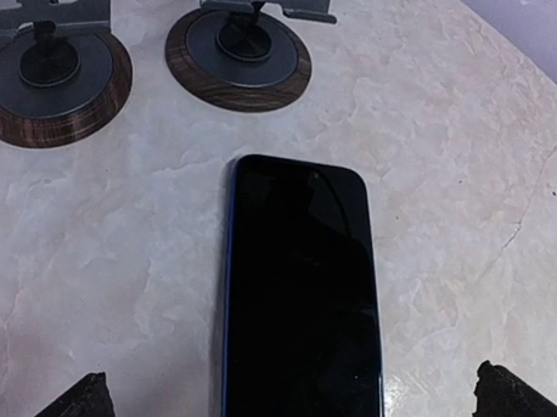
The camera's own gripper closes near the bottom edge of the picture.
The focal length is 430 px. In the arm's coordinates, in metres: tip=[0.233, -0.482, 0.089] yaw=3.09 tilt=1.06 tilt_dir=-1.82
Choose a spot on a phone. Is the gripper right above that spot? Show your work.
Phone: at (303, 361)
Where the gripper would land: (234, 412)
Offset right in the picture ≈ 0.030 m
Offset up in the picture ≈ 0.023 m
Picture right, in the arm's axes = (cos(yaw), sin(yaw)) = (cos(3.09), sin(3.09)) = (-0.999, 0.052)
Picture up, in the arm's axes = (-sin(yaw), cos(yaw)) = (-0.052, -0.999)
Move = offset right × picture right + offset up × picture up = 0.030 × (-0.999, 0.052) + 0.023 × (-0.052, -0.999) = (-0.031, -0.021) m
Target = tip + move = (0.233, -0.482) + (-0.031, -0.021) = (0.202, -0.503) m
Length of the move = √((-0.031)² + (-0.021)²) = 0.037 m
Lined up (within 0.02 m)? 0.037 ≥ 0.02, so no
